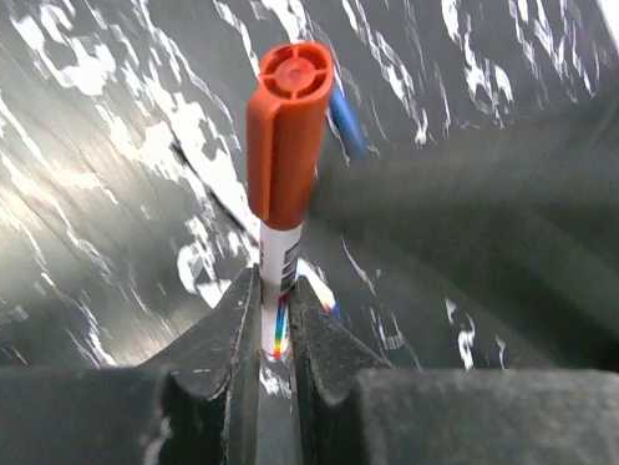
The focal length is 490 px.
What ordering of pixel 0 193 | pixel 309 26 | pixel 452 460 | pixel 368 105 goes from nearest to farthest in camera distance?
pixel 452 460 → pixel 0 193 → pixel 309 26 → pixel 368 105

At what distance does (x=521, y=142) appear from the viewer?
85mm

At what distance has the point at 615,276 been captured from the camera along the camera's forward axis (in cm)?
9.1

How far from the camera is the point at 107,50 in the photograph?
0.234 metres

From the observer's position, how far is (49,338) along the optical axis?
8.24 inches

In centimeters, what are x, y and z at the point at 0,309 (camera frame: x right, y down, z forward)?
(-13.1, 3.3, 20.0)

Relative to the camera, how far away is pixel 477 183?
84mm

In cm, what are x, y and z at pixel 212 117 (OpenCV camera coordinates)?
(-5.3, -6.2, 26.3)

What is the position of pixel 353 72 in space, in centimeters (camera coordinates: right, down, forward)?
(2.9, -10.5, 32.2)

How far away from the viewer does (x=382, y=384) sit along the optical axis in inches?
1.38

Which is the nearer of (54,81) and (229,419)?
(229,419)

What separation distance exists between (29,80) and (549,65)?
17.06 inches

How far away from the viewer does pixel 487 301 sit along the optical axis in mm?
101

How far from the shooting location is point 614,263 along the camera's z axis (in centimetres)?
8.9

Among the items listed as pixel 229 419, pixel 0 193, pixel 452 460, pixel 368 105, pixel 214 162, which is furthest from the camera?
pixel 368 105

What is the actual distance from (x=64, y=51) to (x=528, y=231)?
222 millimetres

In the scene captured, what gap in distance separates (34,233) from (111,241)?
3.4 centimetres

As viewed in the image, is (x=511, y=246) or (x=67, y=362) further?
(x=67, y=362)

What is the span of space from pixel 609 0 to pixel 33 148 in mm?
589

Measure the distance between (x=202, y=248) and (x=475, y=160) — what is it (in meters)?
0.189

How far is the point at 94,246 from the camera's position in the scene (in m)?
0.223

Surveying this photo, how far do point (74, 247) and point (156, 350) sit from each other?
0.207ft

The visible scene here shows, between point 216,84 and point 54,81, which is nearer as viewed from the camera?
point 54,81
